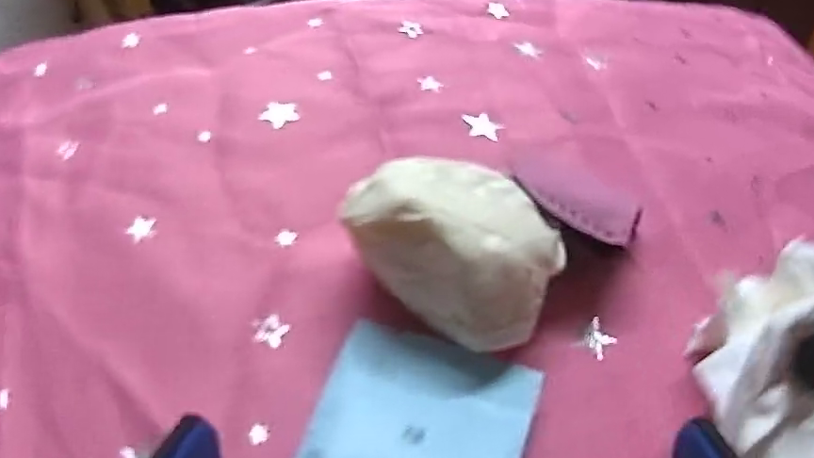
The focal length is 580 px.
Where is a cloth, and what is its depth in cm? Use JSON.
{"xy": [13, 262], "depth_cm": 15.1}
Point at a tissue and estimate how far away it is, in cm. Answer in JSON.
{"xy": [776, 356], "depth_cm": 13.0}
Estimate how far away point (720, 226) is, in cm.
20.4
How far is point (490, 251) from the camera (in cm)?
13.3
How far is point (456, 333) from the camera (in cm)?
13.9
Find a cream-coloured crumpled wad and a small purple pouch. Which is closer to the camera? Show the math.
Cream-coloured crumpled wad: at (456, 262), depth ≈ 13.1 cm
Small purple pouch: at (588, 205), depth ≈ 16.3 cm
Compare the depths: 13.1 < 16.3
Answer: cream-coloured crumpled wad
